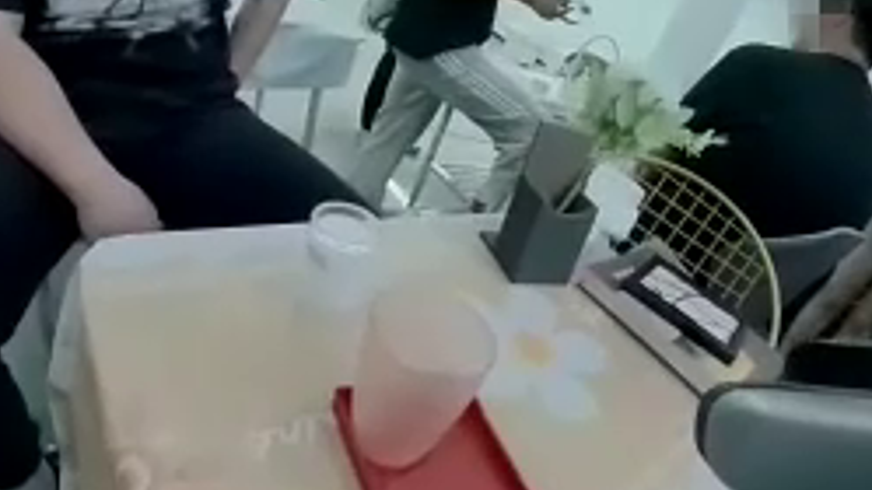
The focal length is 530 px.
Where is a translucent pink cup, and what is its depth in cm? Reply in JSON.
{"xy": [421, 376], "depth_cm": 26.7}
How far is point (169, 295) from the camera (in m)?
0.342
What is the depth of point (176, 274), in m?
0.361
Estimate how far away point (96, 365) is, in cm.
27.4
